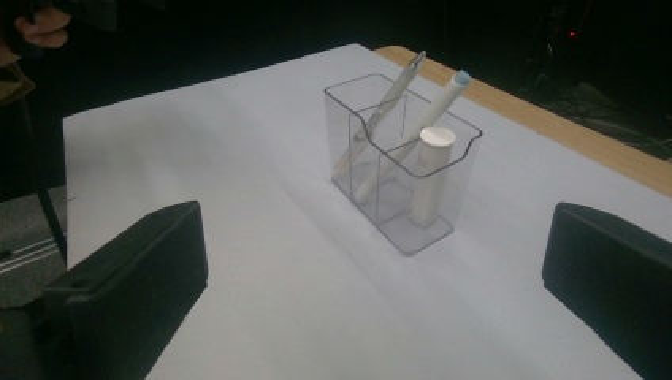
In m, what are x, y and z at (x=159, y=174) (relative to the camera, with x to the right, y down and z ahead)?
(-0.194, -0.018, 0.379)

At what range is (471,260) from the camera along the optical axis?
0.283m

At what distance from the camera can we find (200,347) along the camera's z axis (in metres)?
0.234

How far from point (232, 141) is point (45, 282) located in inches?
41.19

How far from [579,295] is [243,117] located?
0.448 metres

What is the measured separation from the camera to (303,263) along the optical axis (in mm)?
285

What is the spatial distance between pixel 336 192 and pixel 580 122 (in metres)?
1.831

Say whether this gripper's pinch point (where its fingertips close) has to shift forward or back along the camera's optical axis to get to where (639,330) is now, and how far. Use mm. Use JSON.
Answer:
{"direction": "back", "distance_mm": 46}

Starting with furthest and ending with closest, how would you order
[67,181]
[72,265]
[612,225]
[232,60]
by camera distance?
[232,60] > [67,181] > [72,265] > [612,225]

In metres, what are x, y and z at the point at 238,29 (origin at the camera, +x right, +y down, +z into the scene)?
(-0.320, -0.537, 1.134)

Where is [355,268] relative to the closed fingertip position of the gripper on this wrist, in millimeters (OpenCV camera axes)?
(8, 55, 168)

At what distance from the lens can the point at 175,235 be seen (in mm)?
73

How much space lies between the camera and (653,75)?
1.503m

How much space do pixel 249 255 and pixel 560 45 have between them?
84.36 inches

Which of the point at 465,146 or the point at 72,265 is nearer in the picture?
the point at 465,146

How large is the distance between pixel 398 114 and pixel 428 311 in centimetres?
16.7

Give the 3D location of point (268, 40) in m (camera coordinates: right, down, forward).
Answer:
(-0.233, -0.529, 1.201)

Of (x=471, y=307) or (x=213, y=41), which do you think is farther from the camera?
(x=213, y=41)

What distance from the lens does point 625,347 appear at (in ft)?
0.228

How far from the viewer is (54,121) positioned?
1050 mm

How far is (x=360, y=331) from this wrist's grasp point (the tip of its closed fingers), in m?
0.157

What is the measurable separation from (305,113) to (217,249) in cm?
24.6

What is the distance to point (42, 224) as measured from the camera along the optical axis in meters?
1.239

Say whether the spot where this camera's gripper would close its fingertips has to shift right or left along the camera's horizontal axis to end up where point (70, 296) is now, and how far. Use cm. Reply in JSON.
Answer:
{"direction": "left", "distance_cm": 4.8}

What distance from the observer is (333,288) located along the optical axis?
26.6 centimetres

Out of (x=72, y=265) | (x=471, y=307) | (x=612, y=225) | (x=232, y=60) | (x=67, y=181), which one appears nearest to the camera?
(x=612, y=225)

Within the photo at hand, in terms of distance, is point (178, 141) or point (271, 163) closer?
point (271, 163)
